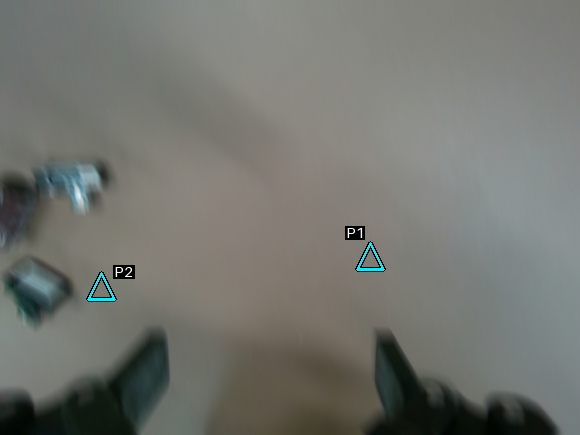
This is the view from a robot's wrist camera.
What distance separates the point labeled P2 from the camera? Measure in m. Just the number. 0.371
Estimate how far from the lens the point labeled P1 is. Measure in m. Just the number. 0.335
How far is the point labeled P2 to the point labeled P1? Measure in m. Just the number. 0.281
